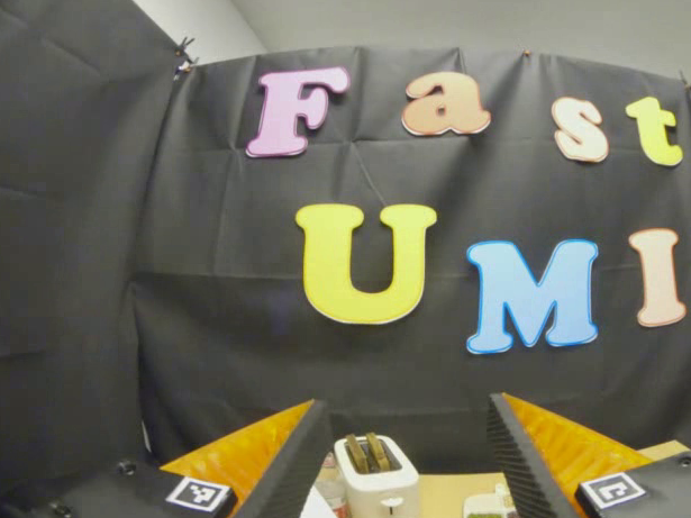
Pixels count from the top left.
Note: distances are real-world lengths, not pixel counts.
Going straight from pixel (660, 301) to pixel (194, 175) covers 153.7 centimeters.
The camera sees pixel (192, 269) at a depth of 101.8 centimeters.
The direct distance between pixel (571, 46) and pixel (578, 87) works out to 179.0 centimeters.
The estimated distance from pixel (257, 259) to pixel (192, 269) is 21.9 centimeters.
